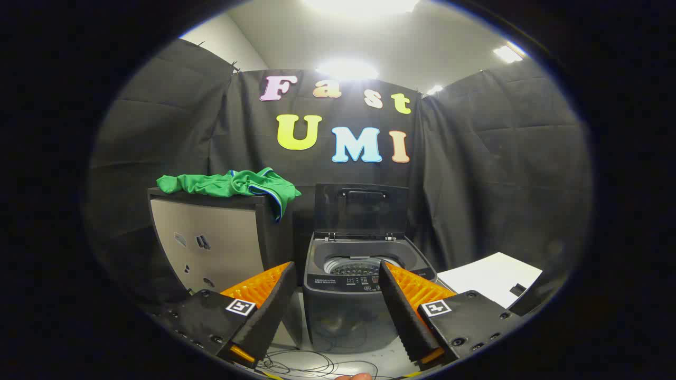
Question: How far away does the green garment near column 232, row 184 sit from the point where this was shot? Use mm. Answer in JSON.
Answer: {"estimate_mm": 271}

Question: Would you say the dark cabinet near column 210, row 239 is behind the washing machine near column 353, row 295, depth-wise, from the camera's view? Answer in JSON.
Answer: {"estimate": false}

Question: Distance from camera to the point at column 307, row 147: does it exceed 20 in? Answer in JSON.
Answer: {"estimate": true}

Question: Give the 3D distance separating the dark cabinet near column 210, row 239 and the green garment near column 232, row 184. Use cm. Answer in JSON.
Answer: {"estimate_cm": 15.4}

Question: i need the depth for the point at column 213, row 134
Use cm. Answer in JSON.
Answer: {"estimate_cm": 86.0}

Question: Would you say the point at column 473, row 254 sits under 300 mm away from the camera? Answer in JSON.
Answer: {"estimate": false}

